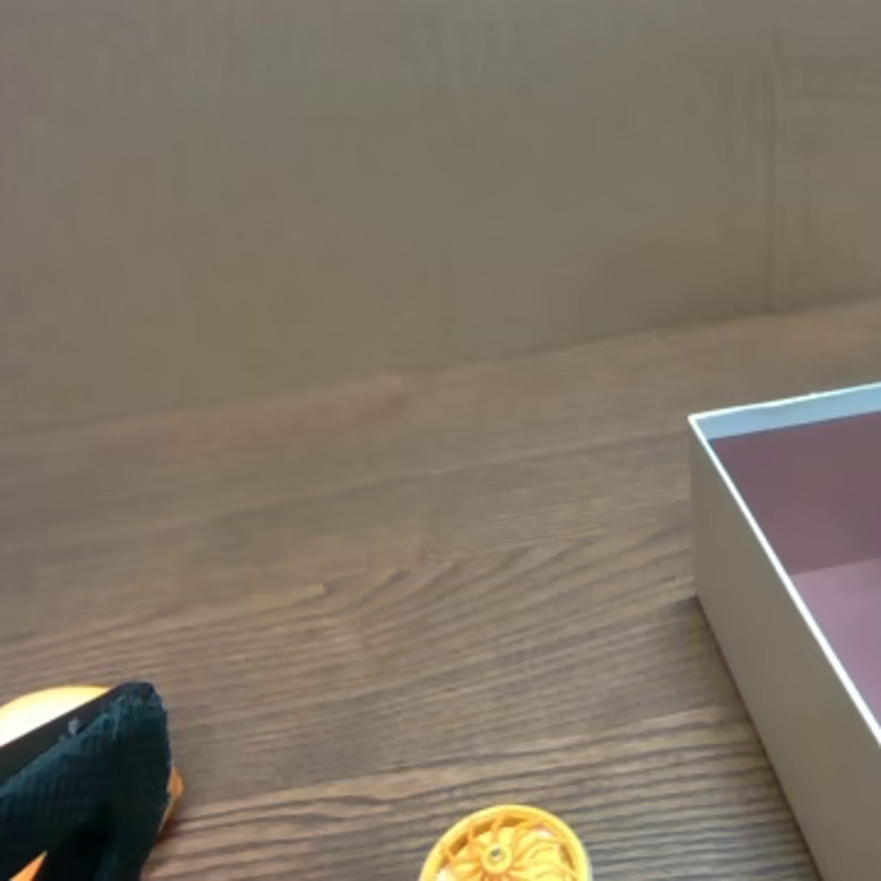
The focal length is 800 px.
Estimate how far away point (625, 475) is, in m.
0.45
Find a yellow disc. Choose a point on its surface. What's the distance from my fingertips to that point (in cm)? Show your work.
Where the fingertips would meet: pixel (552, 725), depth ≈ 9.5 cm
Yellow disc: pixel (512, 843), depth ≈ 23.9 cm
Forward = object depth − fingertip depth = 23.9 − 9.5 = 14.4 cm
Right of the fingertips ≈ -1.4 cm
Down from the fingertips ≈ 8.7 cm
Distance = √(forward² + right² + down²) = √(14.4² + (-1.4)² + 8.7²) = 16.9 cm
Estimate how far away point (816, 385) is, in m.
0.51
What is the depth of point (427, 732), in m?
0.31
